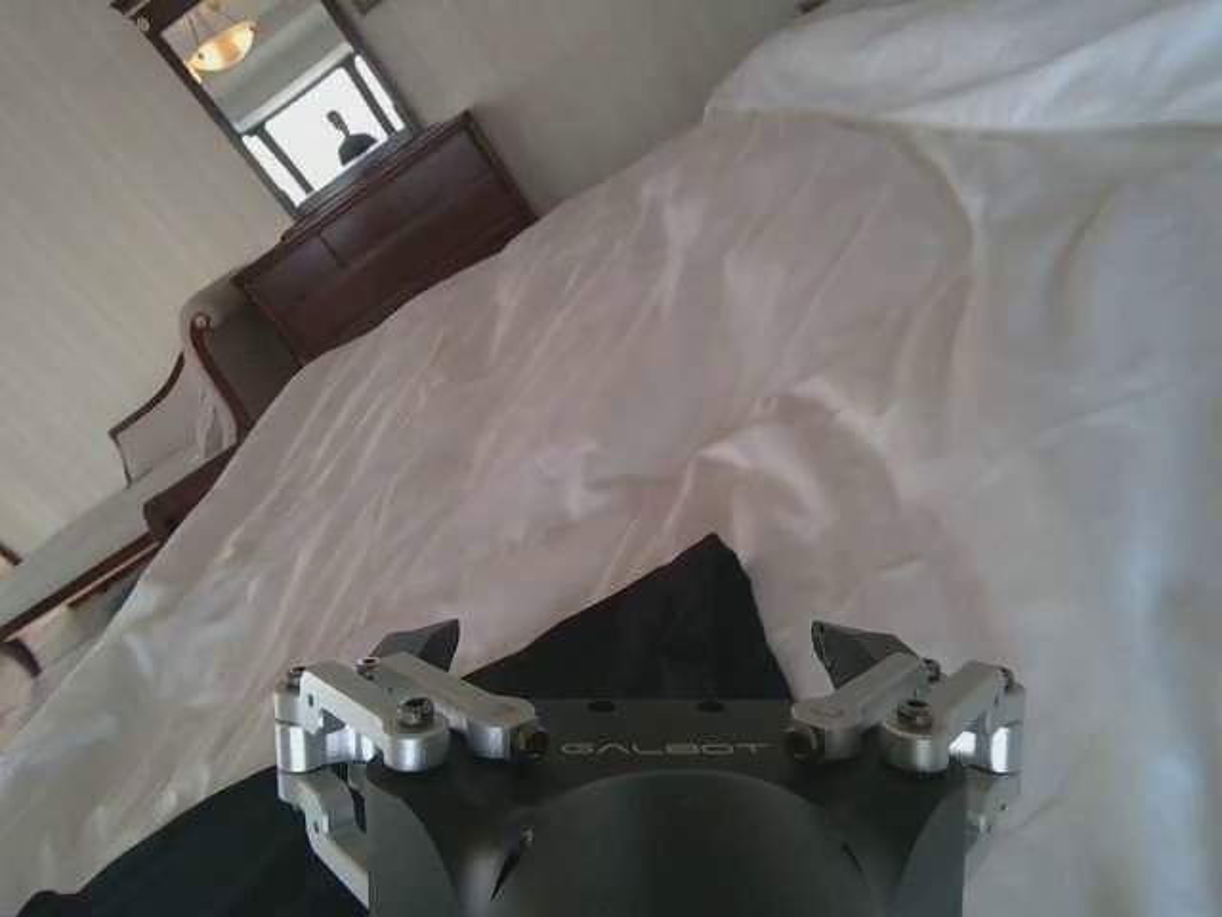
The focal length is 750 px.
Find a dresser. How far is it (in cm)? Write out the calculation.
Position in the image: (440, 205)
Opposite edges: (264, 315), (500, 163)
Span in the image = √((500 - 264)² + (315 - 163)²) = 281 px
Actual span ≈ 112.8 cm
Depth = focal length × actual span / span in the image = 750 × 112.8 / 281 = 301.1 cm
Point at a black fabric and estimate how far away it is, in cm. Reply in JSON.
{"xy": [680, 635], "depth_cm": 36.4}
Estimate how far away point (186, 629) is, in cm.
78.1
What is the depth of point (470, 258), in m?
3.01
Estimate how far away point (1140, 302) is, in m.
0.38
